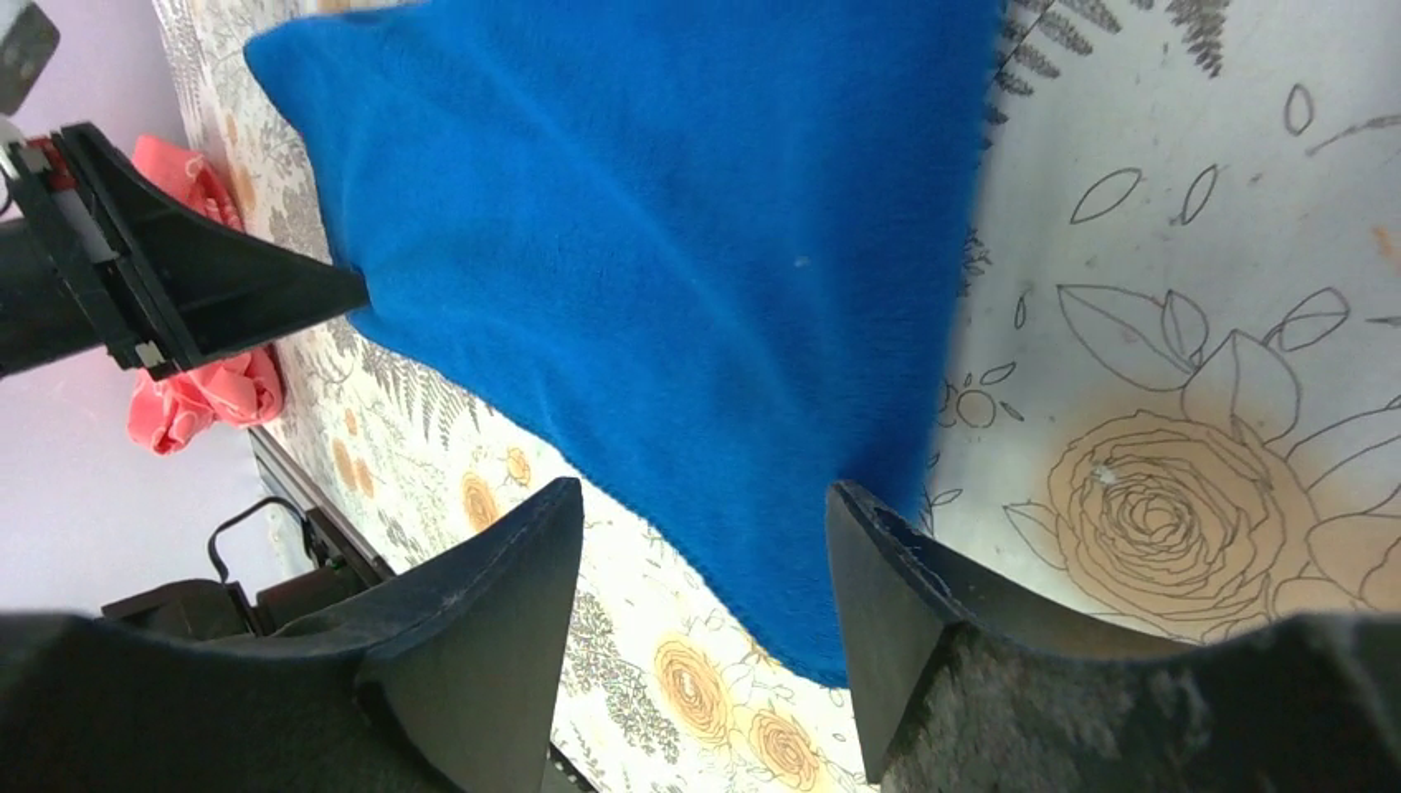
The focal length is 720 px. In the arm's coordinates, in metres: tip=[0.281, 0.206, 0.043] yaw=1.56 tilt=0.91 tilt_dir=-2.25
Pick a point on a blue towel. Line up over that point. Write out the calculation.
Blue towel: at (645, 185)
Spot straight below the gripper: (810, 439)
Gap right in the picture ≈ -0.054 m
Gap up in the picture ≈ 0.055 m
Picture right, in the arm's axes = (cos(yaw), sin(yaw)) = (cos(1.56), sin(1.56)) = (0.011, 1.000)
Picture up, in the arm's axes = (-sin(yaw), cos(yaw)) = (-1.000, 0.011)
Move = gap right × picture right + gap up × picture up = -0.054 × (0.011, 1.000) + 0.055 × (-1.000, 0.011) = (-0.056, -0.053) m
New position = tip + move = (0.281, 0.206) + (-0.056, -0.053) = (0.225, 0.153) m
Distance to move = √((-0.056)² + (-0.053)²) = 0.077 m
Lined up before moving (within 0.02 m)? 0.077 ≥ 0.02, so no
